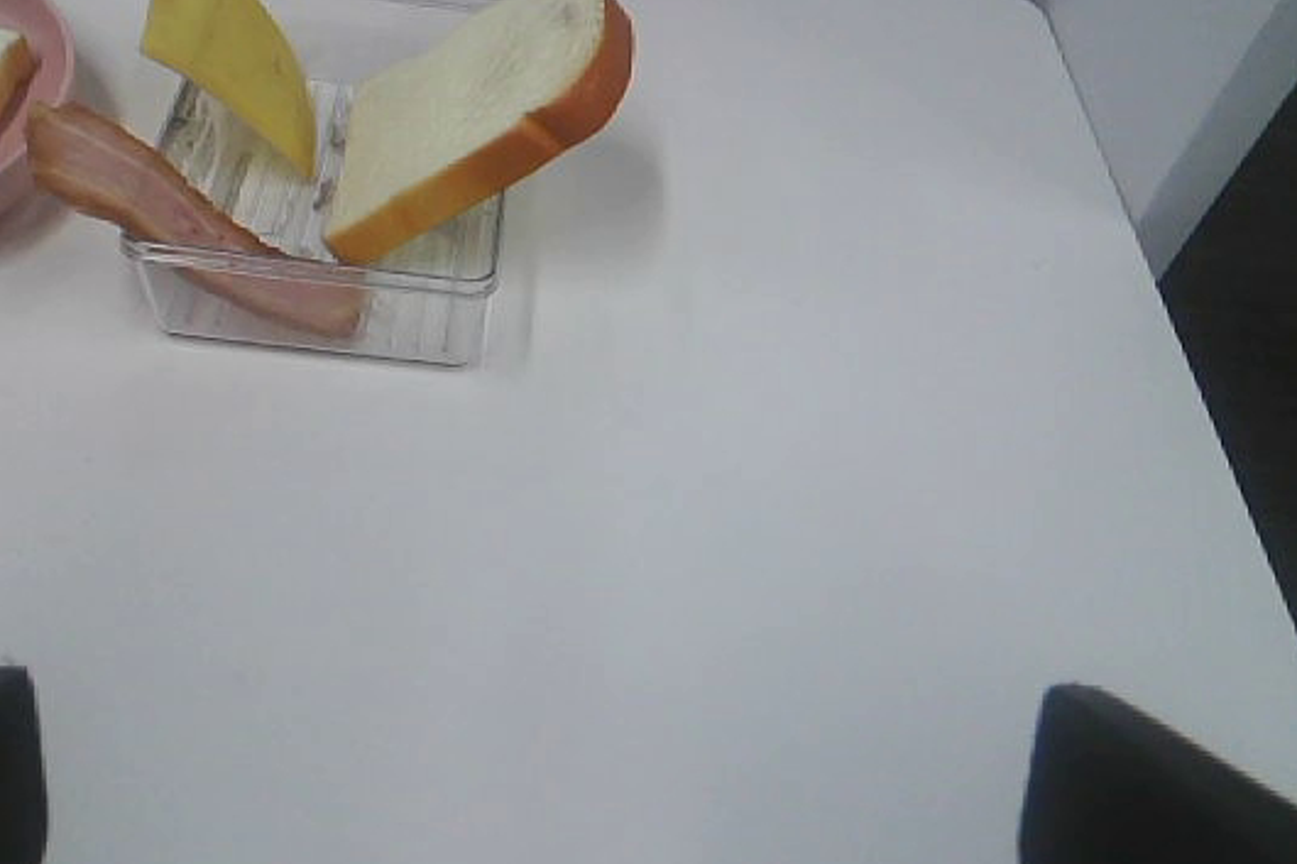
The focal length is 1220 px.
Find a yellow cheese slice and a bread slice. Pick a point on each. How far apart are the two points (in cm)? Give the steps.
Yellow cheese slice: at (211, 30), depth ≈ 49.1 cm
Bread slice: at (532, 74), depth ≈ 44.4 cm
Offset across the image ≈ 13.2 cm
Depth offset = 49.1 - 44.4 = 4.7 cm
Total distance = √(offset across the image² + depth offset²) = √(13.2² + 4.7²) = 14.0 cm
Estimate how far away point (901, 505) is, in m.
0.435
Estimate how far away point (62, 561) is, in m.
0.394
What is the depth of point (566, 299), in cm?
48.7
